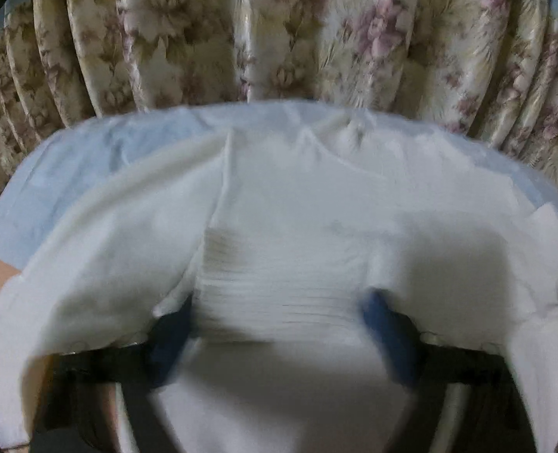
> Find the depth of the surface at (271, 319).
Approximately 113 millimetres.
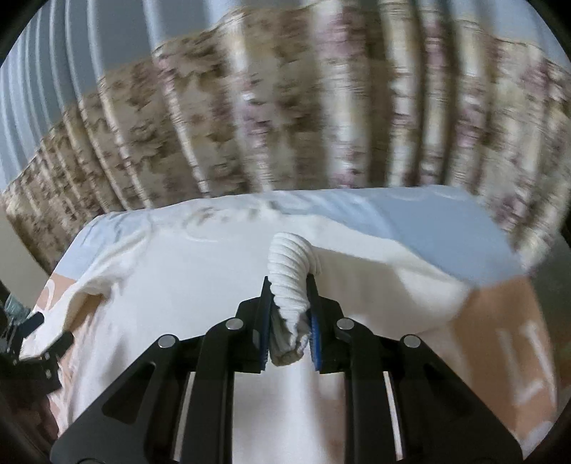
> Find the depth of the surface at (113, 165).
Approximately 595 millimetres.
